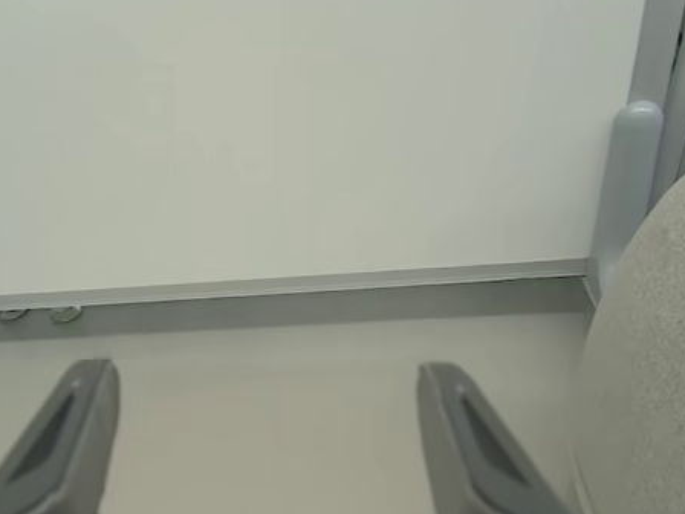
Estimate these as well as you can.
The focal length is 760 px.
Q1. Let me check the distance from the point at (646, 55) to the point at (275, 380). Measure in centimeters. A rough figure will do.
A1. 45 centimeters

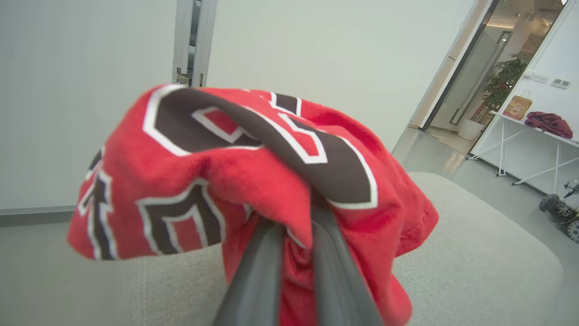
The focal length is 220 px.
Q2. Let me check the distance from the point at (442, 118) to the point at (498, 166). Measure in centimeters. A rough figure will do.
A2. 149 centimeters

